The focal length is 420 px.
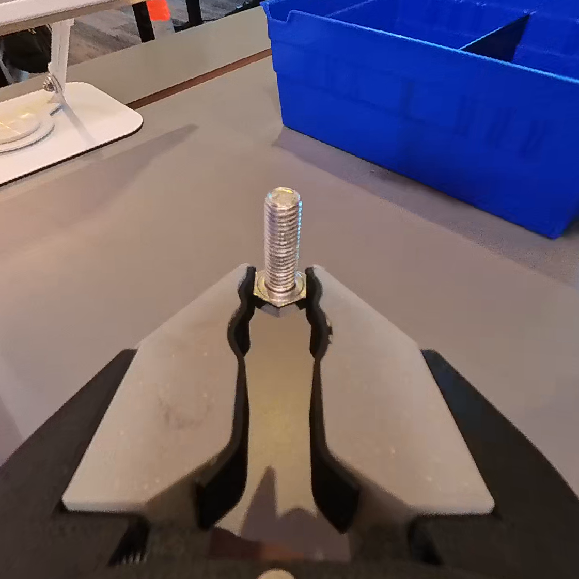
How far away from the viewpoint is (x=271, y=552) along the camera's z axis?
16.7 centimetres

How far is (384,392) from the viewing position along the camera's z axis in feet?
0.27

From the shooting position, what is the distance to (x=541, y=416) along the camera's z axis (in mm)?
207

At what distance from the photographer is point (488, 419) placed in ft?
0.26

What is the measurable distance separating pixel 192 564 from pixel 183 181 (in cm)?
34.1

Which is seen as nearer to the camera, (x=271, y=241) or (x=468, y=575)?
(x=468, y=575)

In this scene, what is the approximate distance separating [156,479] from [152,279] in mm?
227

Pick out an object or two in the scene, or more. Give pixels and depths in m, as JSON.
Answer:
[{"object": "bolt", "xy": [282, 241], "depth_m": 0.113}, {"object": "divided blue bin", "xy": [483, 80], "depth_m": 0.263}, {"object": "white stand", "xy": [0, 144], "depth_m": 0.390}, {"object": "grey table", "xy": [160, 295], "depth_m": 0.267}]

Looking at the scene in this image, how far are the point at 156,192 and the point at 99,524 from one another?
0.32 metres

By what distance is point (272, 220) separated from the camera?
0.11 m

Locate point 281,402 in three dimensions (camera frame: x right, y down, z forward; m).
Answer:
(-0.005, 0.059, 0.214)

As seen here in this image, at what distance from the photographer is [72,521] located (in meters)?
0.06

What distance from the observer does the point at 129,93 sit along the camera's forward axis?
19.03 inches

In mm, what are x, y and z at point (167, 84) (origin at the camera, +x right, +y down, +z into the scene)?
(-146, -241, 502)

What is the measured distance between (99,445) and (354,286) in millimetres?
215

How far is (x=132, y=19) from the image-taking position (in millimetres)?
3301
